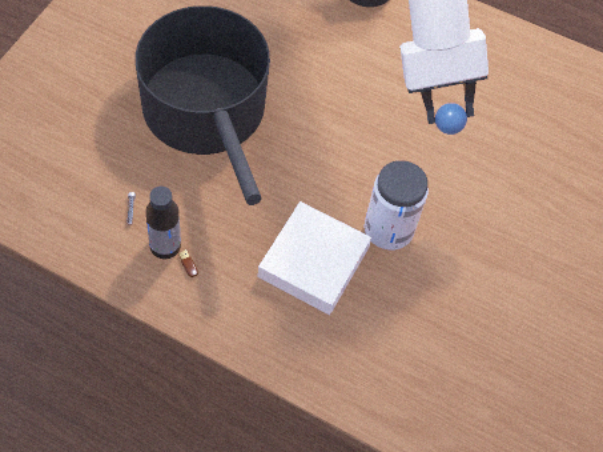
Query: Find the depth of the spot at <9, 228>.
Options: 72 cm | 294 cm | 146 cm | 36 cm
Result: 146 cm
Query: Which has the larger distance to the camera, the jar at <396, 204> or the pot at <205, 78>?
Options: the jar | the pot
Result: the pot
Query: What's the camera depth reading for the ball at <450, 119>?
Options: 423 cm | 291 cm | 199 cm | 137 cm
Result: 137 cm
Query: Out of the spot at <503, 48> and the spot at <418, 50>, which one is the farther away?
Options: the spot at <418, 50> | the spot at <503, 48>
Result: the spot at <503, 48>
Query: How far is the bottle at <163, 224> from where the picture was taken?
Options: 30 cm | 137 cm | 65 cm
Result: 137 cm
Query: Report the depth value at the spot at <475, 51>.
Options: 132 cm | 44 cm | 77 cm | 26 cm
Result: 132 cm
